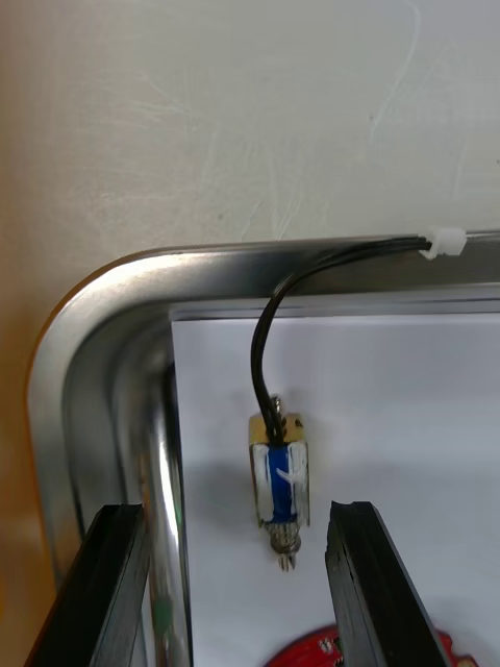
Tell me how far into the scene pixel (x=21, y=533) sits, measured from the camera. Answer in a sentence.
Pixel (x=21, y=533) lies at roughly 13.9 cm from the camera.
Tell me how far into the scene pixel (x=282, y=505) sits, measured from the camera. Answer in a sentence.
Pixel (x=282, y=505) lies at roughly 11.3 cm from the camera.
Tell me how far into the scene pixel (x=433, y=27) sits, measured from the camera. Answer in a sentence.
Pixel (x=433, y=27) lies at roughly 10.8 cm from the camera.
